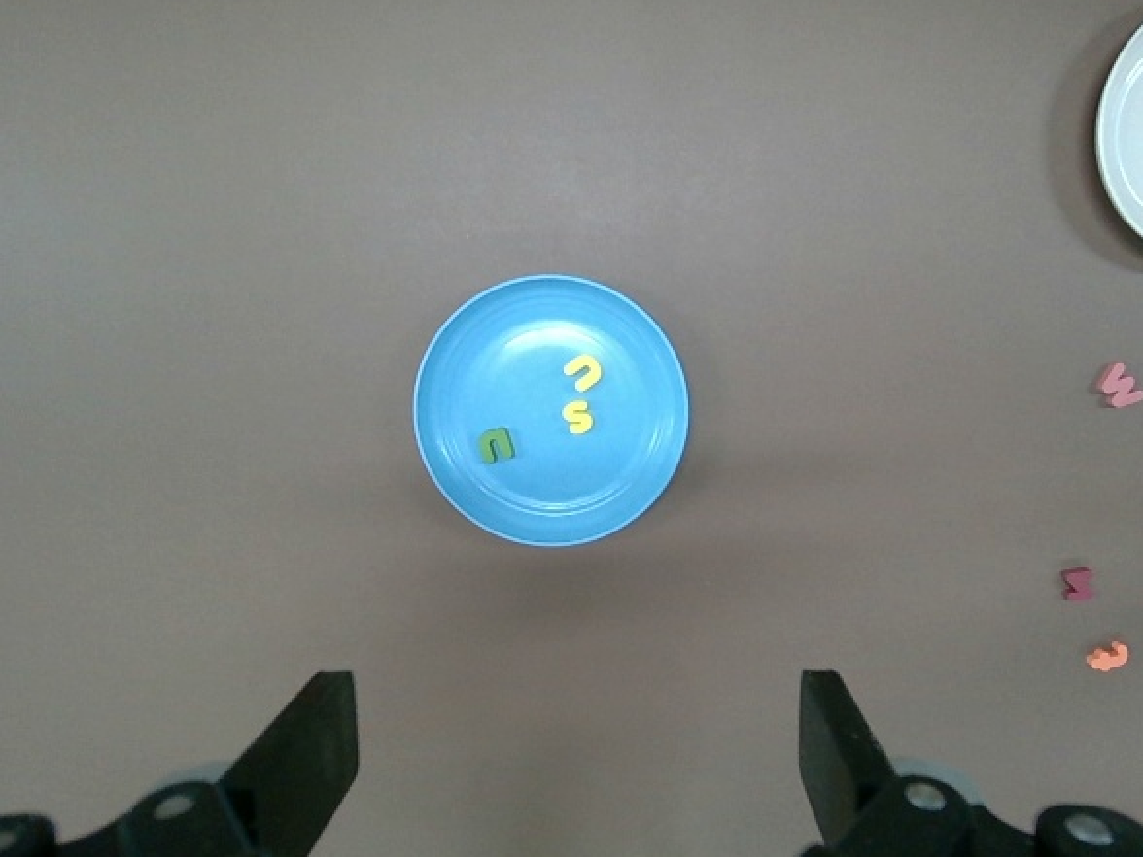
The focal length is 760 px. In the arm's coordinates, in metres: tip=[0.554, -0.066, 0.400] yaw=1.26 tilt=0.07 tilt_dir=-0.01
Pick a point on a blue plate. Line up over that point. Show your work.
Blue plate: at (634, 344)
Spot straight below the gripper: (603, 404)
Gap right in the picture: about 0.024 m
Gap up in the picture: about 0.043 m
Picture right, in the arm's axes = (cos(yaw), sin(yaw)) = (cos(1.26), sin(1.26)) = (0.306, 0.952)
Picture up, in the arm's axes = (-sin(yaw), cos(yaw)) = (-0.952, 0.306)
Move = gap right * picture right + gap up * picture up = 0.024 * (0.306, 0.952) + 0.043 * (-0.952, 0.306) = (-0.034, 0.036) m
Target = tip + move = (0.554, -0.066) + (-0.034, 0.036) = (0.520, -0.030) m
Length of the move = sqrt((-0.034)^2 + 0.036^2) = 0.050 m
Lined up to begin with (within 0.02 m)? 0.050 >= 0.02, so no
